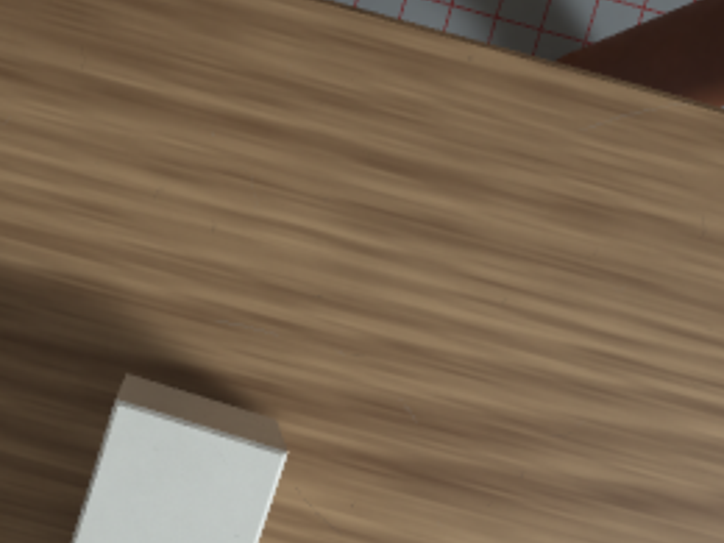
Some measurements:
Is the surface at <338, 54> less than 30 inches away from where the picture was taken?
Yes.
Work out how far the surface at <182, 37> is from the camera's viewpoint. I need it in inches.
12
Not the pixel distance, the real one: how far is the surface at <399, 129> from the surface at <107, 224> (inches)?
4
Please estimate how far the surface at <338, 54> lies from the surface at <602, 343>. I need it in inches.
5
Where along the depth axis is the surface at <686, 279>, counting from the camera (inches)?
13
